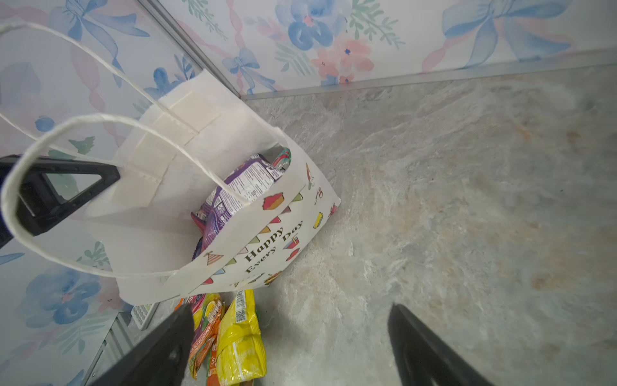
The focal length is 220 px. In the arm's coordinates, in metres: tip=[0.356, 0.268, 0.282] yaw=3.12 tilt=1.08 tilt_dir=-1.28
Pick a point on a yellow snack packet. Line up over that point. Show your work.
Yellow snack packet: at (241, 351)
Where the gripper would land: (390, 326)
Gap right in the picture ≈ -0.200 m
Gap up in the picture ≈ -0.031 m
Picture right, in the arm's axes = (cos(yaw), sin(yaw)) = (cos(3.12), sin(3.12)) = (-1.000, 0.022)
Picture up, in the arm's axes = (-sin(yaw), cos(yaw)) = (-0.022, -1.000)
Move = gap right × picture right + gap up × picture up = -0.200 × (-1.000, 0.022) + (-0.031) × (-0.022, -1.000) = (0.201, 0.027) m
New position = tip + move = (0.356, 0.268) + (0.201, 0.027) = (0.557, 0.295) m
Length of the move = √(0.201² + 0.027²) = 0.203 m
Lined up to begin with (within 0.02 m)? 0.203 ≥ 0.02, so no
